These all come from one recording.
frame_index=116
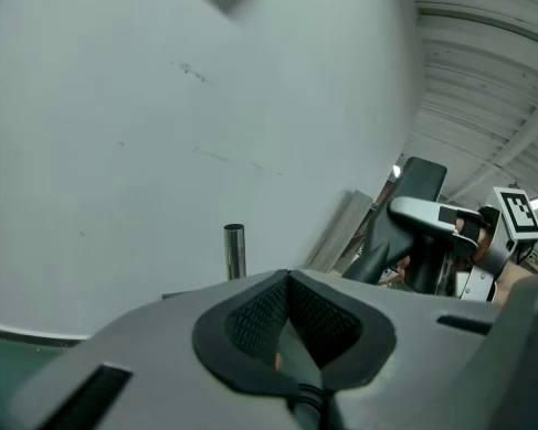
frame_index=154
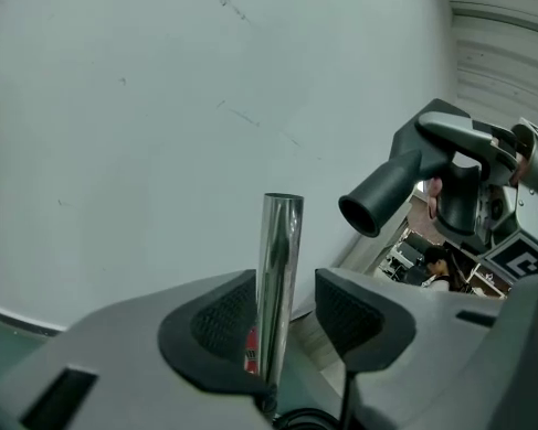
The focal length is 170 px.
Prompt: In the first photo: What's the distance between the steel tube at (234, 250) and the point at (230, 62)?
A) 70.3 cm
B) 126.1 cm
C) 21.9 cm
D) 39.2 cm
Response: D

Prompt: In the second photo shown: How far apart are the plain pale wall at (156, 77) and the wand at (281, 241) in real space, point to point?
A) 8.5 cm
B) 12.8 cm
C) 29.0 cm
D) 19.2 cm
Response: C

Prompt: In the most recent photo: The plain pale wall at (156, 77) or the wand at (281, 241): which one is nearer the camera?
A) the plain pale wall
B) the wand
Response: B

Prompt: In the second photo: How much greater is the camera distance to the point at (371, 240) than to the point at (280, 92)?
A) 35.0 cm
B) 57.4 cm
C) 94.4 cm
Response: B

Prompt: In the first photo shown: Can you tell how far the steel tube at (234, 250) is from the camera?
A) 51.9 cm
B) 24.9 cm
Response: B

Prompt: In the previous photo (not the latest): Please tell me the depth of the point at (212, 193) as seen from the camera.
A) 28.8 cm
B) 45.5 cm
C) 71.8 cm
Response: B

